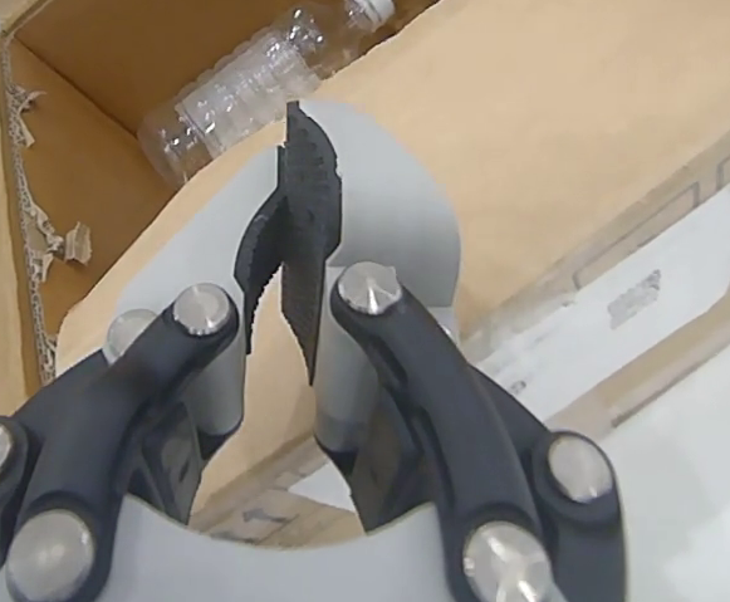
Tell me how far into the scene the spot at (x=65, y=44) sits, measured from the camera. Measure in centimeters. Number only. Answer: 32.9
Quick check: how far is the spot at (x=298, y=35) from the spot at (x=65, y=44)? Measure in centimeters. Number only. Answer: 14.5
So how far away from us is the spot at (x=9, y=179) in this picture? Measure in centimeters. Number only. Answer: 22.9
